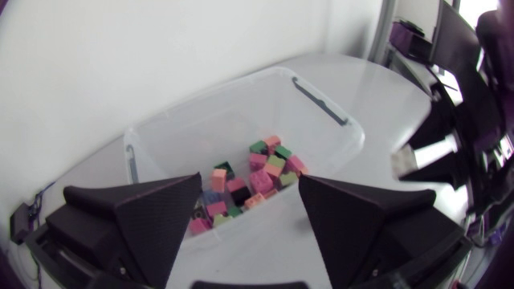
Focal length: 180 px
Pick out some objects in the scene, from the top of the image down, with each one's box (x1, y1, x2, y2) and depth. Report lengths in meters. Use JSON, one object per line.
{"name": "pink toy block", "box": [263, 136, 281, 155], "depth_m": 0.375}
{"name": "green toy block", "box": [250, 140, 267, 154], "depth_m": 0.367}
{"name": "green toy block", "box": [275, 145, 292, 160], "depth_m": 0.355}
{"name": "pink toy block", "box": [250, 153, 267, 172], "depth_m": 0.344}
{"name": "green toy block", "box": [267, 155, 286, 169], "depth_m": 0.343}
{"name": "pink toy block", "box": [286, 156, 305, 174], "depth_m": 0.334}
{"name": "green toy block", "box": [214, 161, 235, 180], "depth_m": 0.355}
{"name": "pink toy block", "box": [263, 164, 283, 181], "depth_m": 0.327}
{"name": "pink toy block", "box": [211, 169, 226, 193], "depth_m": 0.304}
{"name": "pink toy block", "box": [249, 169, 274, 193], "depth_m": 0.303}
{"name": "green toy block", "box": [279, 172, 298, 187], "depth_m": 0.315}
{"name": "pink toy block", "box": [226, 177, 246, 193], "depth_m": 0.314}
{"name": "pink toy block", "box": [245, 193, 265, 209], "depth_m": 0.283}
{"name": "pink toy block", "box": [206, 201, 226, 218], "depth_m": 0.283}
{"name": "green toy block", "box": [227, 206, 243, 218], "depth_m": 0.280}
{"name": "green toy block", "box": [213, 214, 233, 227], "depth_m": 0.249}
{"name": "pink toy block", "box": [189, 218, 211, 235], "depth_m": 0.242}

